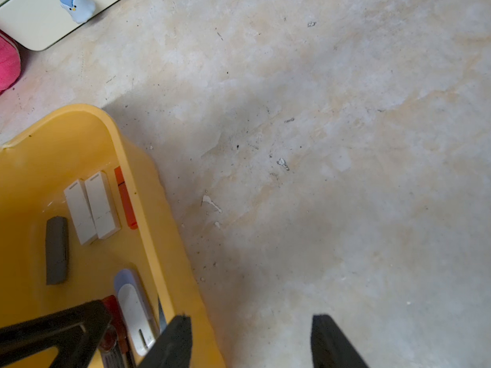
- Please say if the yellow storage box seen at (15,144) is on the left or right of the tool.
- Left.
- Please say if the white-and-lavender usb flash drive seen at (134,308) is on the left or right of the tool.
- Left.
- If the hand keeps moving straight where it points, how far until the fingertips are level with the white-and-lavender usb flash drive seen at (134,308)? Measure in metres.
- 0.072 m.
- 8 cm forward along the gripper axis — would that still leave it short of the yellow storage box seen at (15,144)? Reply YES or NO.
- YES.
